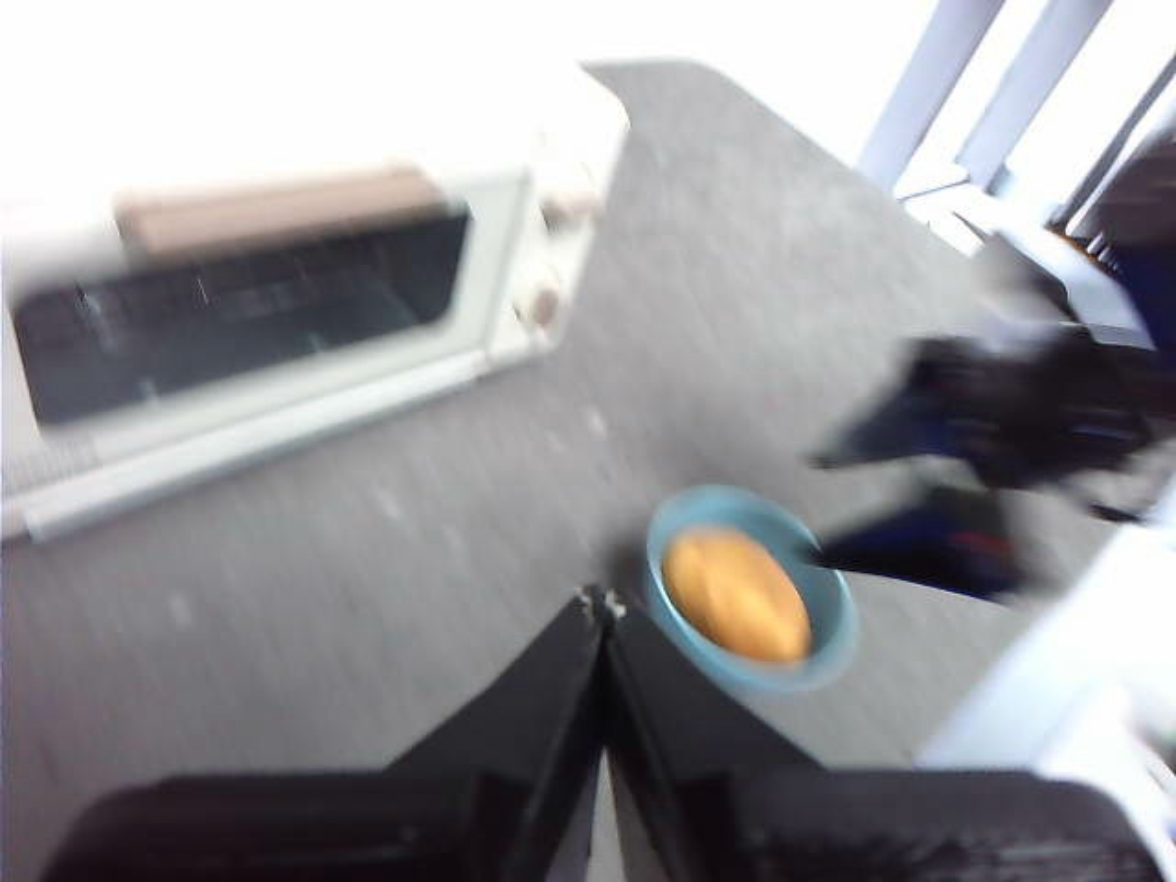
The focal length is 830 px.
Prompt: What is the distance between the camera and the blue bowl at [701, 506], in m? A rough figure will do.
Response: It's roughly 0.51 m from the lens.

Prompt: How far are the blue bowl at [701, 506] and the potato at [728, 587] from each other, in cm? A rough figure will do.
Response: approx 6 cm

